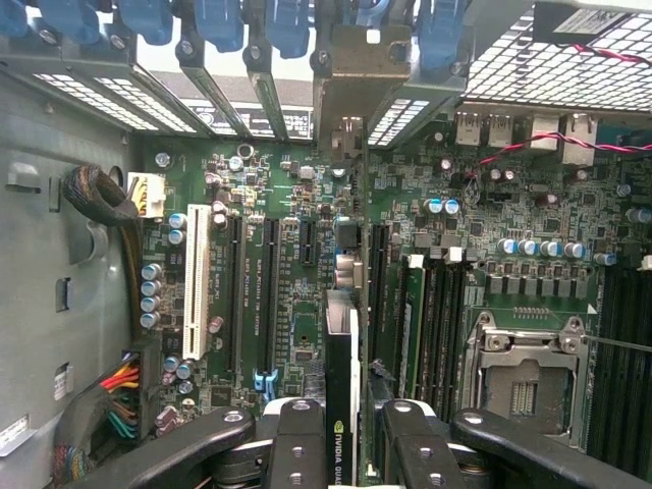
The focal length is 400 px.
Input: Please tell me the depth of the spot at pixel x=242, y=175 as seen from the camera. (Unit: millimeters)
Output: It's roughly 230mm from the lens.
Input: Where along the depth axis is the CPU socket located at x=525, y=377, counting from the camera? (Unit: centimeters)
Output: Around 24.1cm.
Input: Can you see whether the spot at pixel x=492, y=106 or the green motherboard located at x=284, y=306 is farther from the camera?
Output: The green motherboard located at x=284, y=306 is further.
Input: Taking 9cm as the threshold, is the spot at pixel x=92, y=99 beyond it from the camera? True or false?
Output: true
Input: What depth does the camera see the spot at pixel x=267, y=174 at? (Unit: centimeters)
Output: It's about 23.0cm away.
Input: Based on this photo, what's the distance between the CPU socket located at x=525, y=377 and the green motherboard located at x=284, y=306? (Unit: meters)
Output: That's roughly 0.151m.
